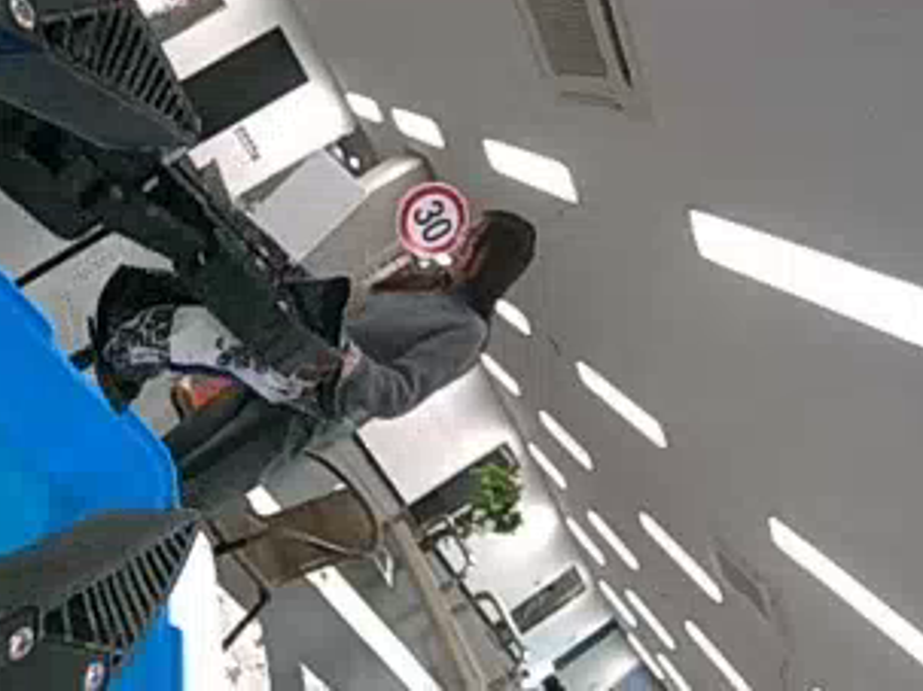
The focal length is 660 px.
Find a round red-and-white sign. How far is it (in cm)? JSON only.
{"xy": [434, 205], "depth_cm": 404.9}
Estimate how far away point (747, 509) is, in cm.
466.3
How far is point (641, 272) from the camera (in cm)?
412.7
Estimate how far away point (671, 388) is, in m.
4.658
